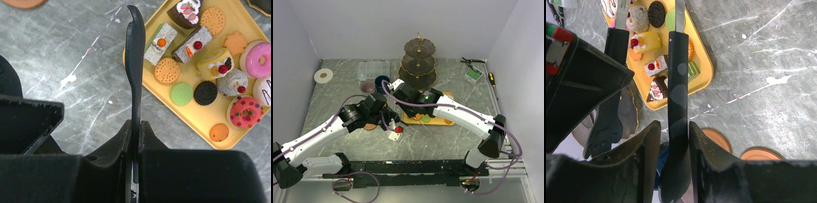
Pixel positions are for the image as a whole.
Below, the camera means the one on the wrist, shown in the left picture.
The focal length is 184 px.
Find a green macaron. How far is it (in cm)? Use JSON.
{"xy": [180, 93], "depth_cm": 35.0}
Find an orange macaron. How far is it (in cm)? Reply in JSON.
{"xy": [219, 132], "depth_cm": 39.0}
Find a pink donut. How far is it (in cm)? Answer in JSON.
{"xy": [260, 59], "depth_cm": 34.4}
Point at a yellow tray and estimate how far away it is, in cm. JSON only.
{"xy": [199, 122], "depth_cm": 38.1}
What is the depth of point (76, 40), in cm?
30.5
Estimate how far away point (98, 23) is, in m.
0.30
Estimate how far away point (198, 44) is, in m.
0.29
